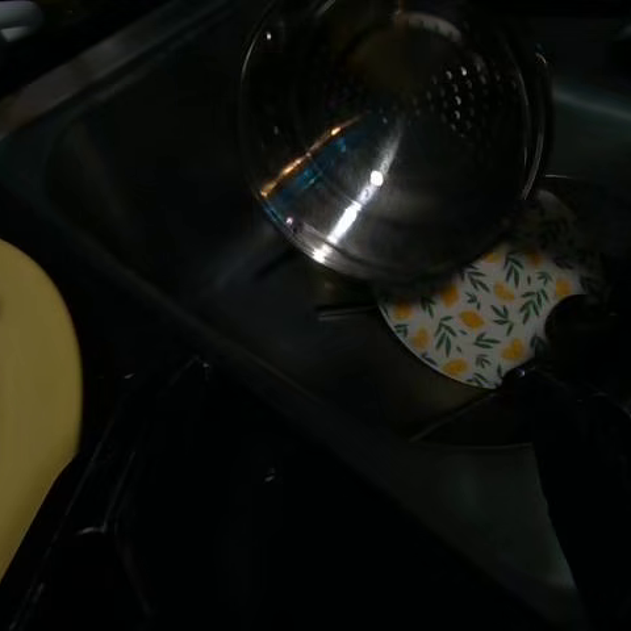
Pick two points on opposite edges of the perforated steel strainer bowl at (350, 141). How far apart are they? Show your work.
True size ≈ 16.2 cm
Edge pixels: (241, 141), (543, 141)
Apparent size = 543 - 241 = 302 px
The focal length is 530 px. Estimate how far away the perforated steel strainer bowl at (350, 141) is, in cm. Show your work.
Distance = focal length × true size / apparent size = 530 × 16.2 / 302 = 28.4 cm
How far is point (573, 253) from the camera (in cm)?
40.8
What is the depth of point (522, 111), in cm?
27.3
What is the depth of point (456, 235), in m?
0.293
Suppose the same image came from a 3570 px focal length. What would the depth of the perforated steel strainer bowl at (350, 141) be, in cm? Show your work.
Distance = focal length × true size / apparent size = 3570 × 16.2 / 302 = 191.5 cm
